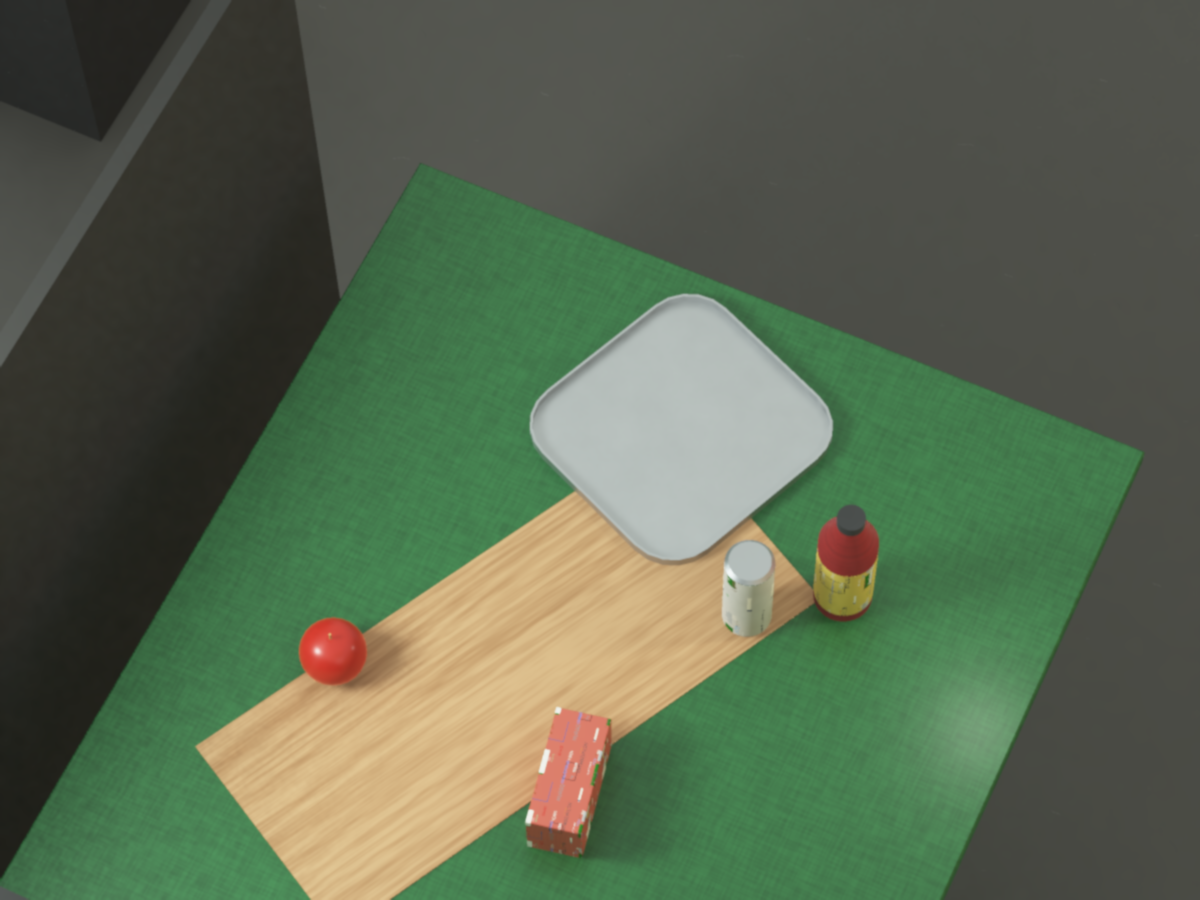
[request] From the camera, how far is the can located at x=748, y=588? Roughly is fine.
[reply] 3.6 m
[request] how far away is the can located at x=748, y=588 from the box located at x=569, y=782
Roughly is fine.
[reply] 0.3 m
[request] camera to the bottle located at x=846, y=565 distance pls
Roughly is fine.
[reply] 3.6 m
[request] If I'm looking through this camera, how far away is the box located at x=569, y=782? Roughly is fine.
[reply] 3.6 m
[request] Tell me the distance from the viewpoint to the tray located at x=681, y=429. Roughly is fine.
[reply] 3.9 m
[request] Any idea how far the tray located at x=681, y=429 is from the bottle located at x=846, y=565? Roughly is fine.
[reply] 0.3 m
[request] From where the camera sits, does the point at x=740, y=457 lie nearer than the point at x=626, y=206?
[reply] Yes
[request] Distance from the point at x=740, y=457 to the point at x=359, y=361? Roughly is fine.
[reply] 0.4 m
